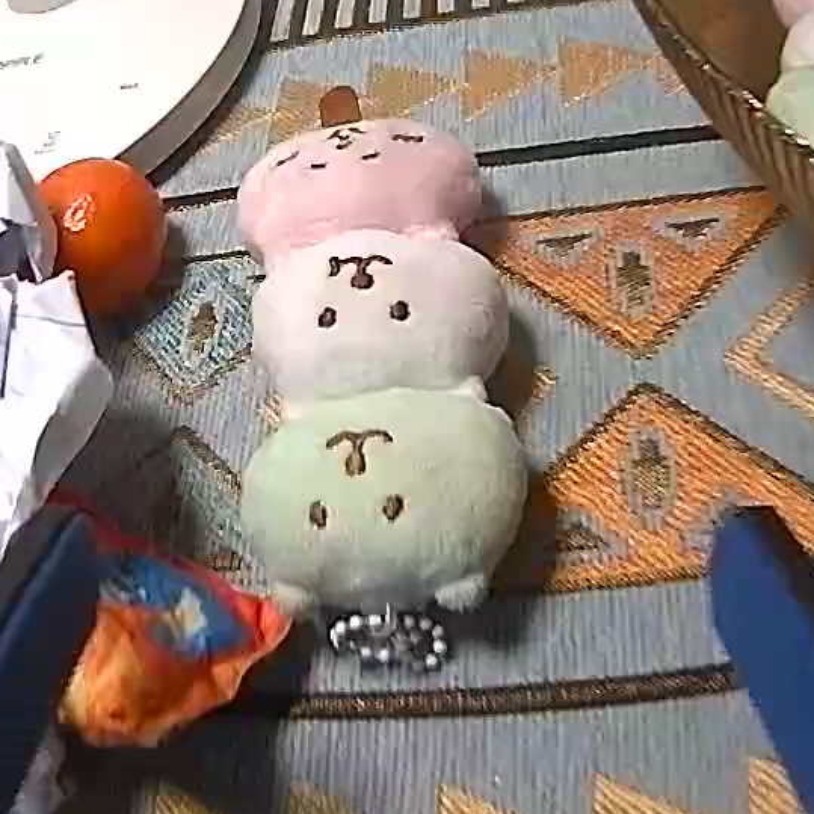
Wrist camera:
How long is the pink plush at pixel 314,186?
5.3 centimetres
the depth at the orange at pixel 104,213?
21.0 centimetres
